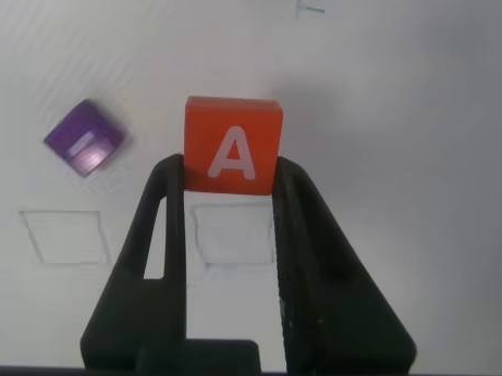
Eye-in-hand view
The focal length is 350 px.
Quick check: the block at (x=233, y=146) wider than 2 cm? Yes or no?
yes
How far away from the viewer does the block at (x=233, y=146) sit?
114 mm
